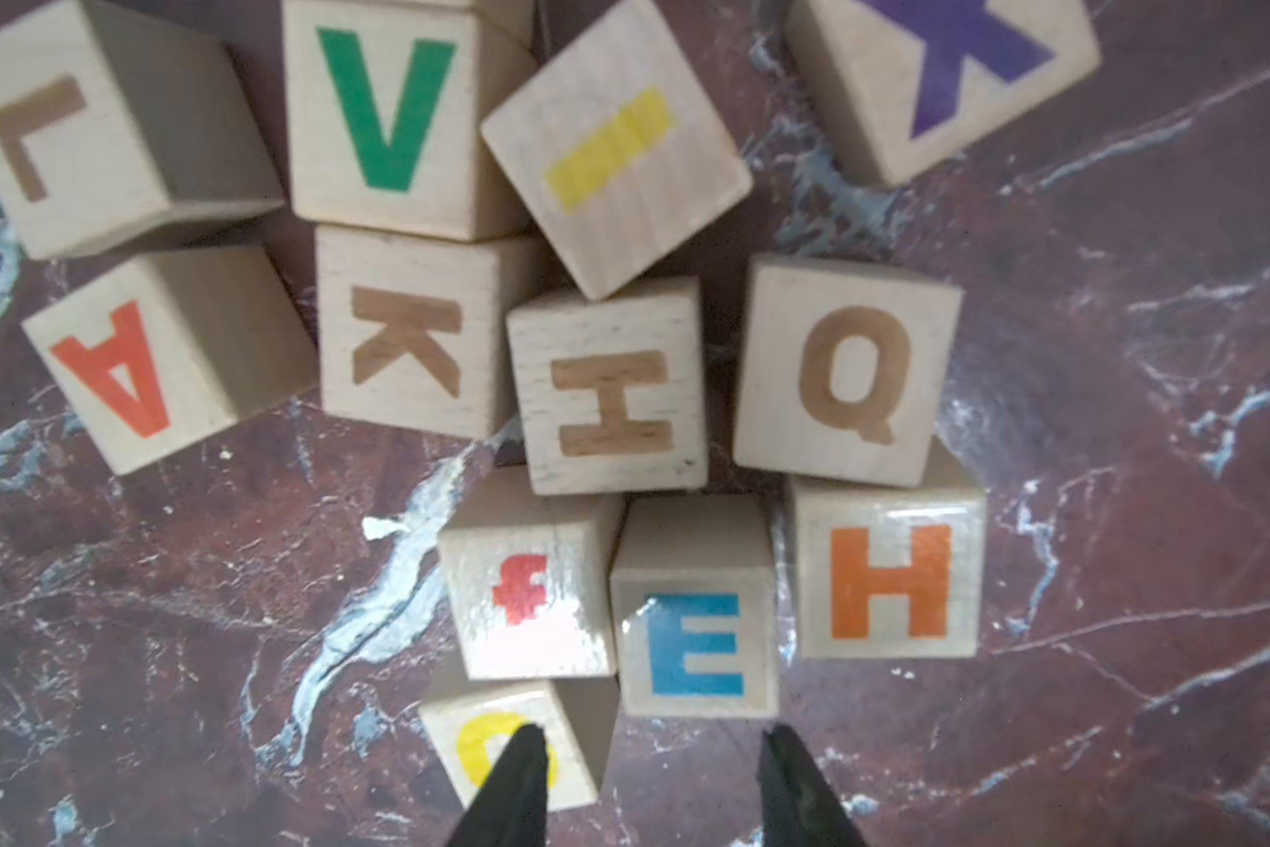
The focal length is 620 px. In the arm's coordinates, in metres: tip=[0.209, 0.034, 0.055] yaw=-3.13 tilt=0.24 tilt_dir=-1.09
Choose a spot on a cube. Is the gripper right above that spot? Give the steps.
Cube: pixel (93, 99)
Where the gripper would land: (667, 675)
Gap right in the picture ≈ -0.089 m
Gap up in the picture ≈ 0.091 m
Picture right, in the arm's axes = (cos(yaw), sin(yaw)) = (cos(-3.13), sin(-3.13)) = (-1.000, -0.012)
Picture up, in the arm's axes = (-sin(yaw), cos(yaw)) = (0.012, -1.000)
Move = gap right × picture right + gap up × picture up = -0.089 × (-1.000, -0.012) + 0.091 × (0.012, -1.000) = (0.090, -0.090) m
Goal = tip + move = (0.209, 0.034) + (0.090, -0.090) = (0.299, -0.056) m
Distance to move = √(0.090² + (-0.090)²) = 0.127 m
Lined up (within 0.02 m)? 0.127 ≥ 0.02, so no
